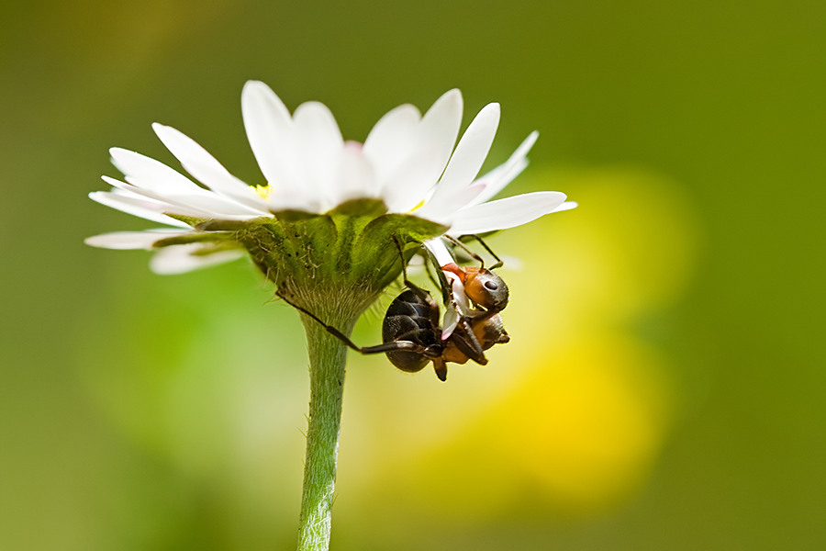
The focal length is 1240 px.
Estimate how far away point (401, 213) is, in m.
0.052
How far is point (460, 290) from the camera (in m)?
0.059
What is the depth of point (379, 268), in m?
0.056
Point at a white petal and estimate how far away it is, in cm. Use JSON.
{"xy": [191, 202], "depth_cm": 5.0}
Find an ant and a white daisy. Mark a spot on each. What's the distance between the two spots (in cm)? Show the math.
Ant: at (423, 320), depth ≈ 5.9 cm
White daisy: at (321, 176), depth ≈ 5.0 cm
Offset across the image ≈ 0.7 cm
Depth offset = 5.9 - 5.0 = 0.9 cm
Straight-line distance = √(offset across the image² + depth offset²) = √(0.7² + 0.9²) = 1.1 cm
